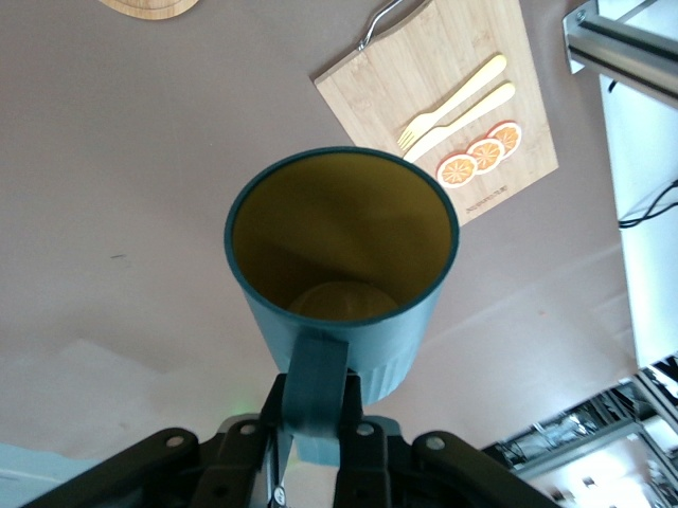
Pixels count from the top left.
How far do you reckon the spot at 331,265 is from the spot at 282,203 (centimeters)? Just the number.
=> 5.3
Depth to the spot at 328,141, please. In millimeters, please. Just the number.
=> 532
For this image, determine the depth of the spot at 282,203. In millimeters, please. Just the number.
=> 170
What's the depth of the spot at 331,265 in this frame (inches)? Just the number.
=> 8.3
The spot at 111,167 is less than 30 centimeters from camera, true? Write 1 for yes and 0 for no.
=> 0
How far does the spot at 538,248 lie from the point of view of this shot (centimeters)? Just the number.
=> 77.5
